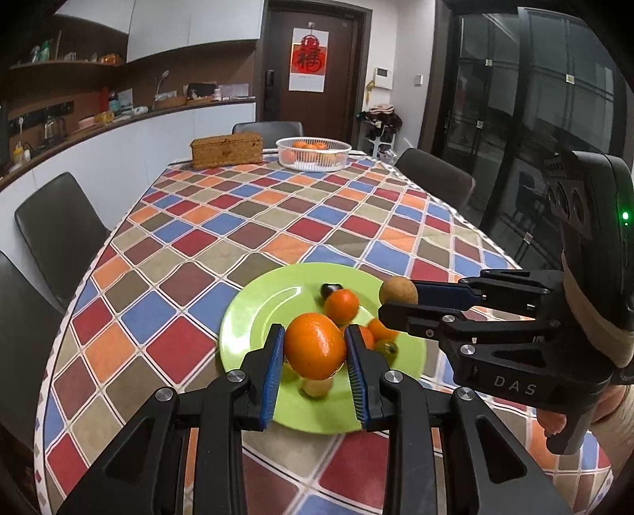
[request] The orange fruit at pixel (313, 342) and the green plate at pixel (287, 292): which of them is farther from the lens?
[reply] the green plate
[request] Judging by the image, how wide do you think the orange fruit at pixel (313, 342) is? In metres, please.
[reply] 0.029 metres
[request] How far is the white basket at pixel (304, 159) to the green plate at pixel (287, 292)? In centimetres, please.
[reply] 60.3 centimetres
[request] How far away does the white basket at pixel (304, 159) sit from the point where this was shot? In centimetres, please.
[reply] 75.6 centimetres
